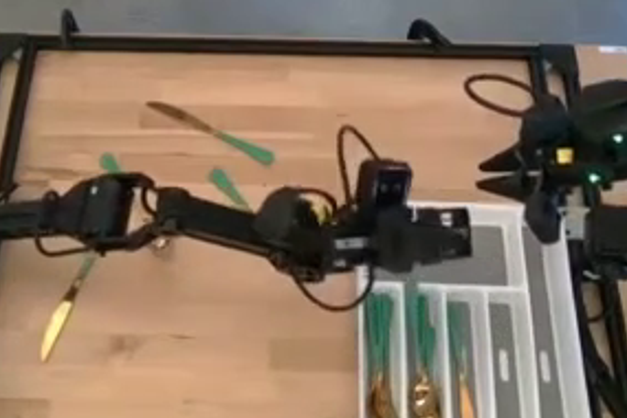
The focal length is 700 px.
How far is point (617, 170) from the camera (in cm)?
71.9
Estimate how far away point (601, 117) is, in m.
0.659
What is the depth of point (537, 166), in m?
0.821
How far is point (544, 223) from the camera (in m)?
0.720
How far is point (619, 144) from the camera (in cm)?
66.8
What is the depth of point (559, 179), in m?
0.757
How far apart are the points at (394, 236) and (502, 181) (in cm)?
18.2
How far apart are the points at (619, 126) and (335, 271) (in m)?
0.294
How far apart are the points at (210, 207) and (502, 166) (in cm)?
35.0
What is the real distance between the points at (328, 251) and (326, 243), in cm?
0.9
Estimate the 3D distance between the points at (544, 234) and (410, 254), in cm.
16.5
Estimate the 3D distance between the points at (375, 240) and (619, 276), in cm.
45.1
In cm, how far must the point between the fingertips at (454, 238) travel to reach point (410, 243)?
4.6
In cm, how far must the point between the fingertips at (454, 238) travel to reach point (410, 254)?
4.7
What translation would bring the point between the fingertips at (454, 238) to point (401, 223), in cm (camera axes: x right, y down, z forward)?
-4.1, -1.1, 4.0
